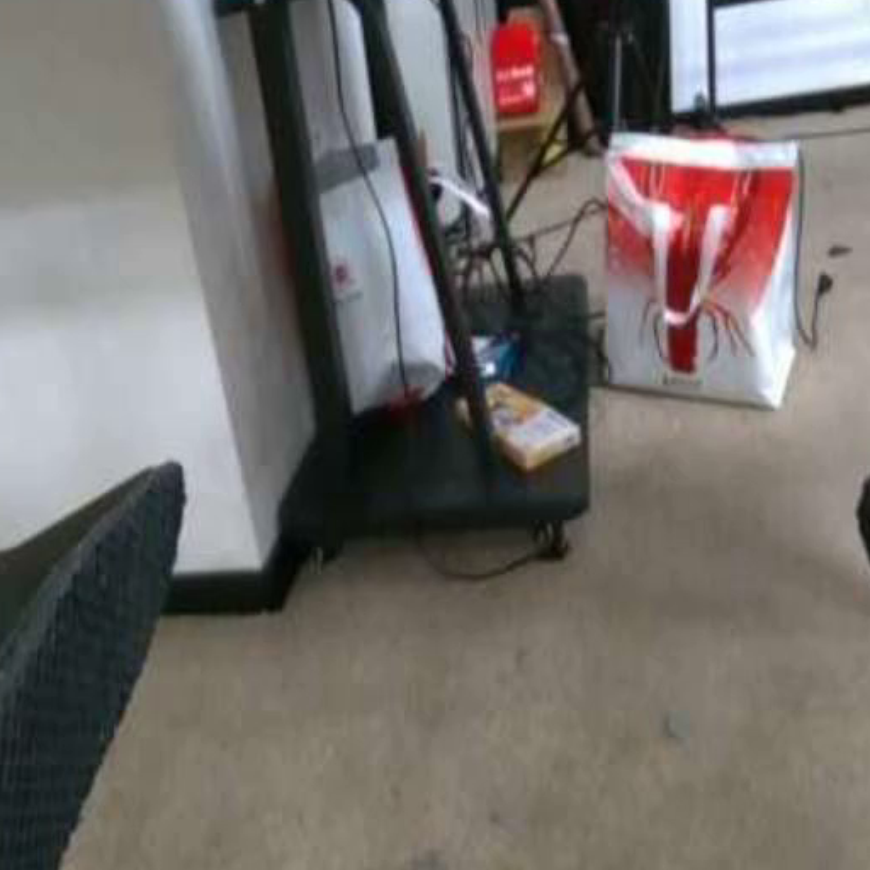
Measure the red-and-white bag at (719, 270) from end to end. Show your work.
Physical size ≈ 28.2 cm
Endpoints: (607, 268), (796, 273)
Size in pixels = √((796 - 607)² + (273 - 268)²) = 189 px
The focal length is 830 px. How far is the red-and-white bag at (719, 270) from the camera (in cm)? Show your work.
Distance = focal length · physical size / size in pixels = 830 · 28.2 / 189 = 123.8 cm
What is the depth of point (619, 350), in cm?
134.7
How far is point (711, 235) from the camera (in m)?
1.20
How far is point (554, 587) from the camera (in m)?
1.02
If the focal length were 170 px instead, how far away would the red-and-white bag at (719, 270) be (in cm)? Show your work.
Distance = focal length · physical size / size in pixels = 170 · 28.2 / 189 = 25.4 cm
